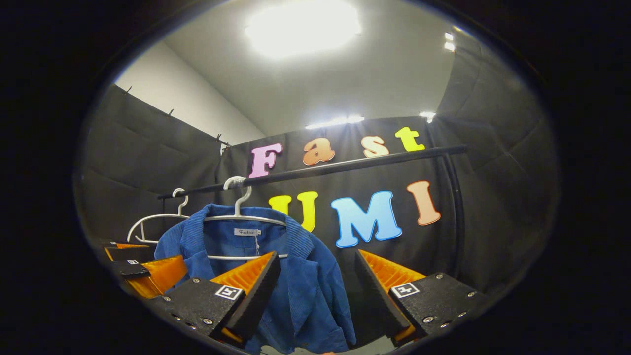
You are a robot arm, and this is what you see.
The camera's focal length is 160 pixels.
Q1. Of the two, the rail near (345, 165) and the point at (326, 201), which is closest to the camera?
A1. rail near (345, 165)

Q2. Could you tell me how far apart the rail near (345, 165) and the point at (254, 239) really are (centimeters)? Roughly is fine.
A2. 24

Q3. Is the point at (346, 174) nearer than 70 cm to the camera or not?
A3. No.

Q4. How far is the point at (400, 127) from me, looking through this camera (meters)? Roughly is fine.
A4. 1.03

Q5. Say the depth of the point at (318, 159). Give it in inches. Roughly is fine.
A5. 41

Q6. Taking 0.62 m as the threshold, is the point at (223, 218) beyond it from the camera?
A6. No.

